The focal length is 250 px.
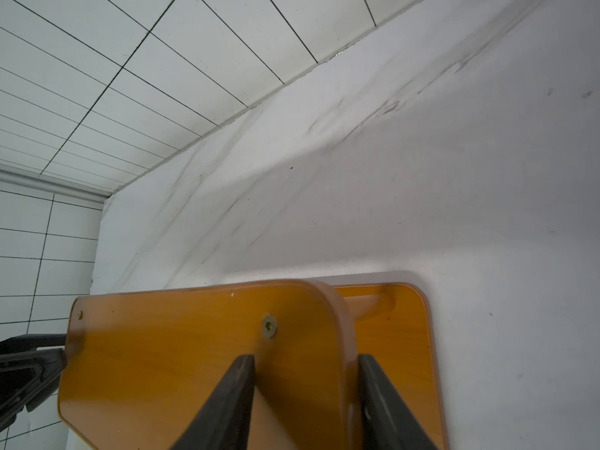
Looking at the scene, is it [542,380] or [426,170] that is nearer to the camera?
[542,380]

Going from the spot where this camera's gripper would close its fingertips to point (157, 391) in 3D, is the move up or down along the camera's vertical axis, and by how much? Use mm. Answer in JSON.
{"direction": "down", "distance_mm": 32}

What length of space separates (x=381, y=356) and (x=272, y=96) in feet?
1.058

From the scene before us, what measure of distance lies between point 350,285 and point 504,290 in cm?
11.3

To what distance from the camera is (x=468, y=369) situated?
0.172 m

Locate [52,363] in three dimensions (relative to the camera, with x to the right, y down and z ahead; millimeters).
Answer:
(-179, 93, 185)

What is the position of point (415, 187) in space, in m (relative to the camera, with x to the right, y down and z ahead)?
(0.100, -0.030, 0.215)

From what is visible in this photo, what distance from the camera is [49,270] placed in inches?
25.42

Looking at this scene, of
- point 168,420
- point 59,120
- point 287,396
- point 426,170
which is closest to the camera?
point 287,396

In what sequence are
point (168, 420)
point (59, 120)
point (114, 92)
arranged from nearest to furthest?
point (168, 420), point (114, 92), point (59, 120)

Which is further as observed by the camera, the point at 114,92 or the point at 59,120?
the point at 59,120

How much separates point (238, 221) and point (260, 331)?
26.6 cm

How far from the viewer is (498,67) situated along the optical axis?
0.193m

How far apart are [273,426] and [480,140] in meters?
0.221

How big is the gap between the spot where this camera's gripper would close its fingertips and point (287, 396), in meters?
0.013

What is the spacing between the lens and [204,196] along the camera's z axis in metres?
0.412

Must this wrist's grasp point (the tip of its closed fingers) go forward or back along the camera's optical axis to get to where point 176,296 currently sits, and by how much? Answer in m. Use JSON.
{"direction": "forward", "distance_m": 0.045}

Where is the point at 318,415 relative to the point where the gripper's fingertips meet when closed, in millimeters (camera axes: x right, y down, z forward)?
(3, 4, -18)

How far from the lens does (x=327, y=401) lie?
0.251 ft

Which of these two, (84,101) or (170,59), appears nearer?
(170,59)

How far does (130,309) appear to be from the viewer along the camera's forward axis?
17.5cm

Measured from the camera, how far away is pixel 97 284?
637 mm

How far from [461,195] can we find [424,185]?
0.093ft

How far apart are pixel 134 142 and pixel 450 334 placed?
0.588m

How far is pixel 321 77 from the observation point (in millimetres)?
307

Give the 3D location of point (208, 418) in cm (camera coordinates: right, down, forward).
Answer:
(-2.3, 4.6, 6.4)

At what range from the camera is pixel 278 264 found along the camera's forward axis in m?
0.291
